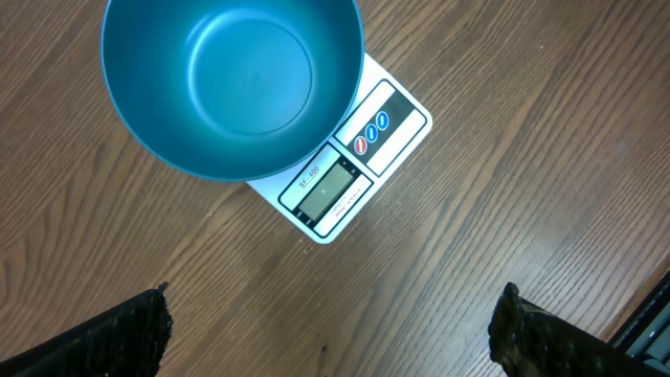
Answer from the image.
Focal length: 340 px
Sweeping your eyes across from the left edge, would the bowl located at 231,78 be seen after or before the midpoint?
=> Before.
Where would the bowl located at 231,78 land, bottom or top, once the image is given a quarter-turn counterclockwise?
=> Bottom.
